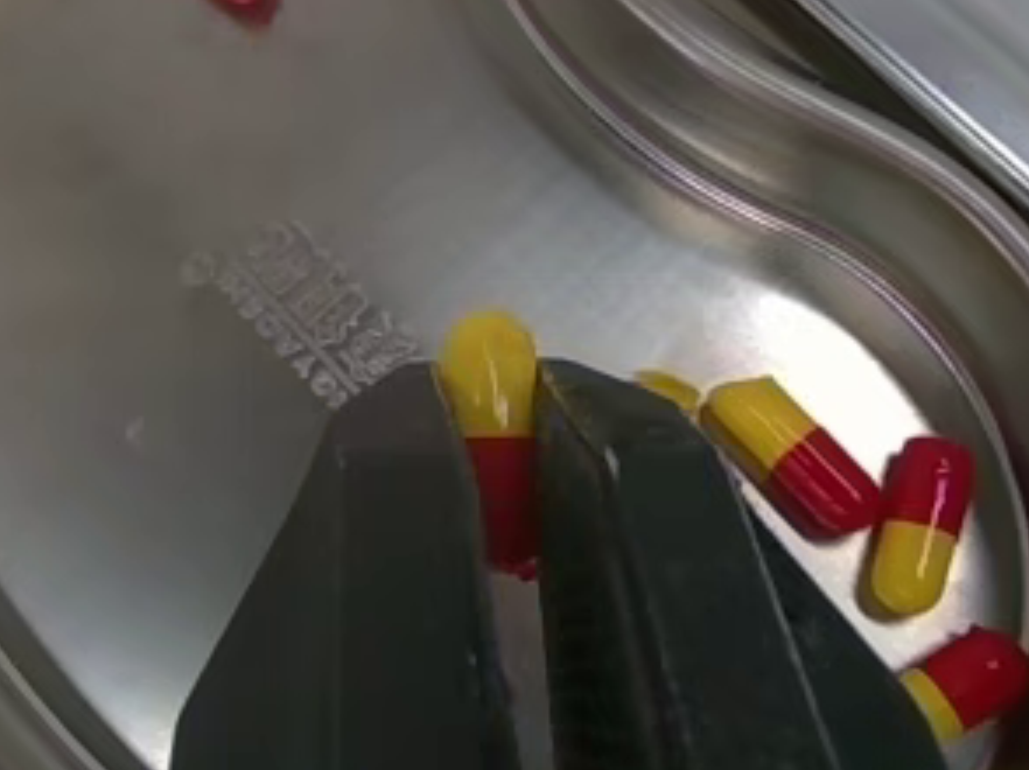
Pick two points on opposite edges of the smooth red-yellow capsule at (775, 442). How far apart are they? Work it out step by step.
Real span: about 2.1 cm
Endpoints: (719, 386), (860, 527)
Apparent span = sqrt((860 - 719)^2 + (527 - 386)^2) = 199 px
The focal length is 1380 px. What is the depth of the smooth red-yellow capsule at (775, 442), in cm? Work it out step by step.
Distance = focal length * real span / apparent span = 1380 * 2.1 / 199 = 14.6 cm
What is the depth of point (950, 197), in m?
0.139
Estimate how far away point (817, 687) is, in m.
0.067
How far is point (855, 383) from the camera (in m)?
0.155
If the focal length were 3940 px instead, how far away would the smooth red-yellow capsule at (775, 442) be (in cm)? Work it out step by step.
Distance = focal length * real span / apparent span = 3940 * 2.1 / 199 = 41.6 cm
